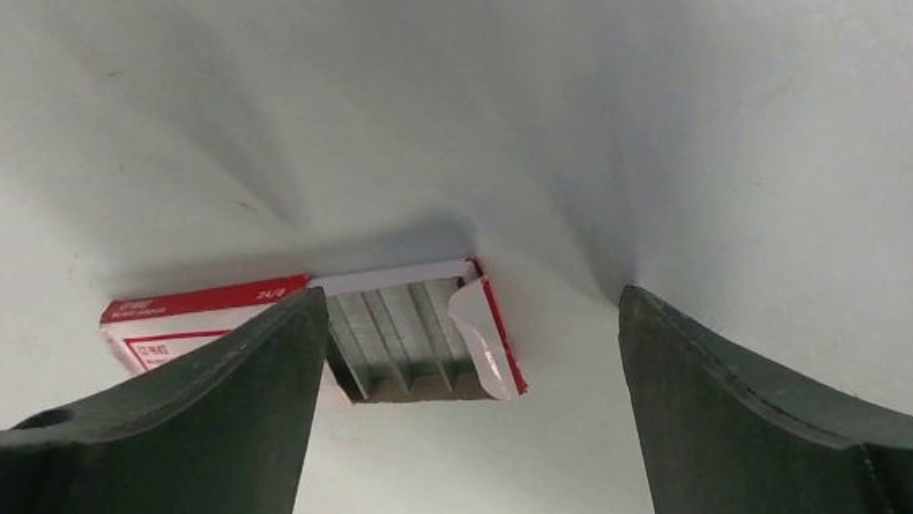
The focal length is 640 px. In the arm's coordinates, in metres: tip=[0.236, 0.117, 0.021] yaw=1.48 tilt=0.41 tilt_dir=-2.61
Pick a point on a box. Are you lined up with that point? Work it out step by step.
Box: at (210, 313)
Spot straight below the gripper: (473, 301)
Gap right in the picture ≈ -0.070 m
Gap up in the picture ≈ -0.013 m
Picture right, in the arm's axes = (cos(yaw), sin(yaw)) = (cos(1.48), sin(1.48)) = (0.091, 0.996)
Picture up, in the arm's axes = (-sin(yaw), cos(yaw)) = (-0.996, 0.091)
Move = gap right × picture right + gap up × picture up = -0.070 × (0.091, 0.996) + (-0.013) × (-0.996, 0.091) = (0.007, -0.071) m
New position = tip + move = (0.236, 0.117) + (0.007, -0.071) = (0.243, 0.046) m
Distance to move = √(0.007² + (-0.071)²) = 0.071 m
Lined up (within 0.02 m)? 0.071 ≥ 0.02, so no
